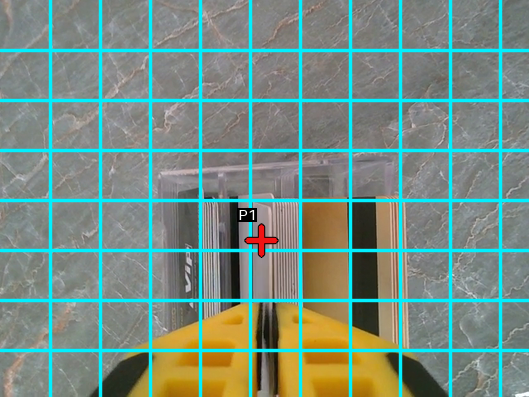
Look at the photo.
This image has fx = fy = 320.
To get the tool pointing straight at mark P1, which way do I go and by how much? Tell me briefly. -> 3 millimeters left and 8 millimeters up to line up with mark P1.
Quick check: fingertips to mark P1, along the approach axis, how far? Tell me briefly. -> 28 millimeters forward.
